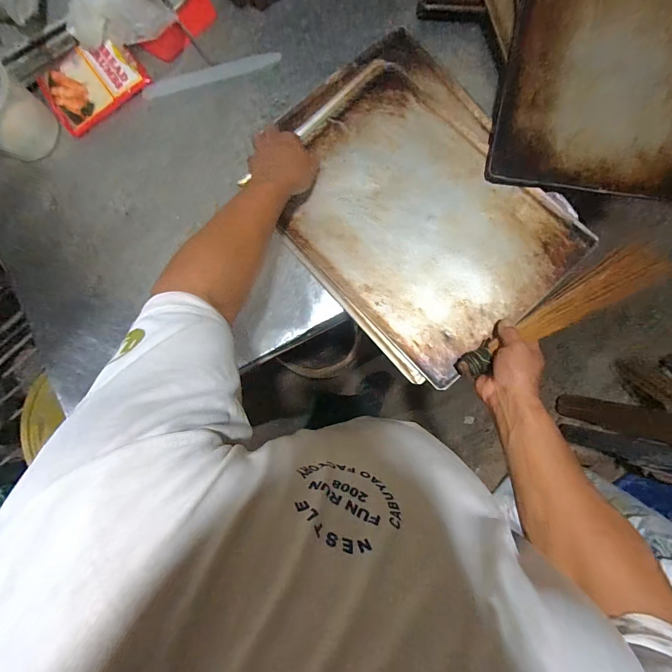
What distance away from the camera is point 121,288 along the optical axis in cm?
59.8

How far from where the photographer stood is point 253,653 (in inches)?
4.93

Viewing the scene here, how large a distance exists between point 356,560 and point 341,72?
2.310 feet

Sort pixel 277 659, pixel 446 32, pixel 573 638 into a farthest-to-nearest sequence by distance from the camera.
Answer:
pixel 446 32, pixel 573 638, pixel 277 659

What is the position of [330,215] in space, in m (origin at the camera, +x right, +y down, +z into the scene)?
(-0.009, -0.198, 0.546)

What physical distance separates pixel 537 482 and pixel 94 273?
73.9cm

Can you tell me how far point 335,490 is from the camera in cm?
21.0

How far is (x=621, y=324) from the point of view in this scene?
4.090 feet

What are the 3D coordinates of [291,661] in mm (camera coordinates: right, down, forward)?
(-17, 125, 127)

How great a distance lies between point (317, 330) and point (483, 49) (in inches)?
21.76

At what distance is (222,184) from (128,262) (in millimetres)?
218

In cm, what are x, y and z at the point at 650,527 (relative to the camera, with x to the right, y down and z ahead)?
(80.6, 49.1, 85.2)

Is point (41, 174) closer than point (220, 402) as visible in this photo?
No

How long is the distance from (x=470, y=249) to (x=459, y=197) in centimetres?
8.7

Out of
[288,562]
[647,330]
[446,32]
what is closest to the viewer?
[288,562]

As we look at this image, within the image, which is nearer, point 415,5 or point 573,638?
point 573,638

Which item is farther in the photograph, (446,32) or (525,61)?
(446,32)

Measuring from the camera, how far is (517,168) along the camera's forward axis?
20.04 inches

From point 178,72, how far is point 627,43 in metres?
0.746

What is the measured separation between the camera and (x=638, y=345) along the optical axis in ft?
4.061

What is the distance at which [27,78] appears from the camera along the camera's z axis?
1.888 ft

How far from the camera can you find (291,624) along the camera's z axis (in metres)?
0.136

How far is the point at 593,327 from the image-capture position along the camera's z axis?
1289 mm
